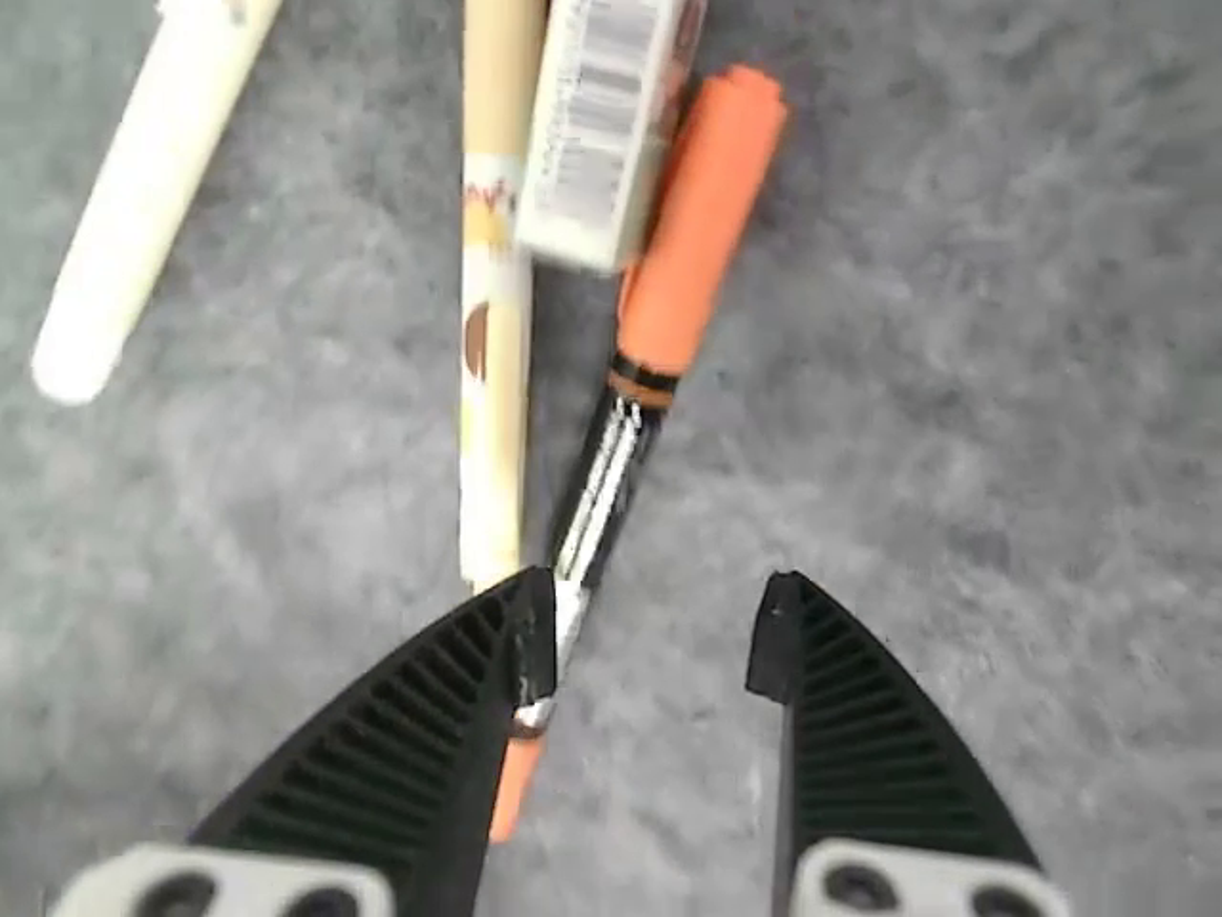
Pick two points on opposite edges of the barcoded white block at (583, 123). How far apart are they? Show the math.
Real span: about 1.9 cm
Edge pixels: (535, 114), (668, 140)
Span in pixels = sqrt((668 - 535)^2 + (140 - 114)^2) = 136 px
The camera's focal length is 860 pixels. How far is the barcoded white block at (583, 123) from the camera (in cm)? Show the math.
Depth = focal length * real span / span in pixels = 860 * 1.9 / 136 = 12.0 cm
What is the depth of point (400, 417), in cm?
15.2
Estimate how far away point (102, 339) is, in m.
0.146
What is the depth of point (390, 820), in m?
0.084
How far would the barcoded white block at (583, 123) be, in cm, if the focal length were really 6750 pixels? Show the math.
Depth = focal length * real span / span in pixels = 6750 * 1.9 / 136 = 94.3 cm
